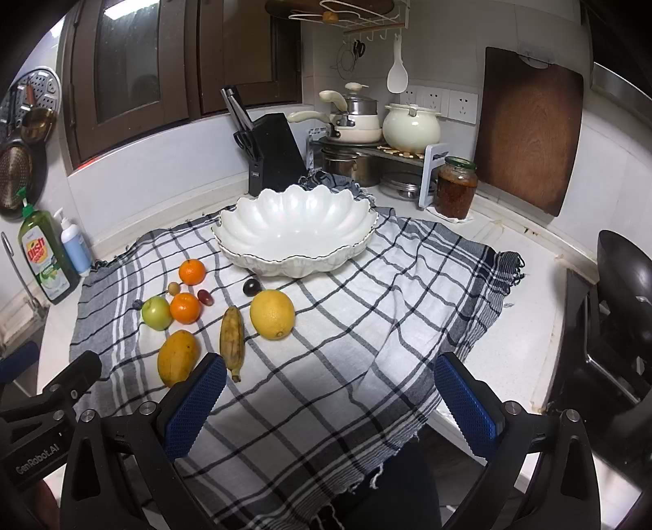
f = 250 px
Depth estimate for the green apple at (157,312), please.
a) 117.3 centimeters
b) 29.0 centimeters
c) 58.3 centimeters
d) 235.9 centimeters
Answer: b
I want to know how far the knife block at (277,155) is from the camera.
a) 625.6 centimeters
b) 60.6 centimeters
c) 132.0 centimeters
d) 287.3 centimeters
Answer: b
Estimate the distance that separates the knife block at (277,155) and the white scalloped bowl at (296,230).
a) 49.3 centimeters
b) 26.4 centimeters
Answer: b
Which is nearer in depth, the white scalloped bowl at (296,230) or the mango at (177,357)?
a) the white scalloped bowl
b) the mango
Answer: b
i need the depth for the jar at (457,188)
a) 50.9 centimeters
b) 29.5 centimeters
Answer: a
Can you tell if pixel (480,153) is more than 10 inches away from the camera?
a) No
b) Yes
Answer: b
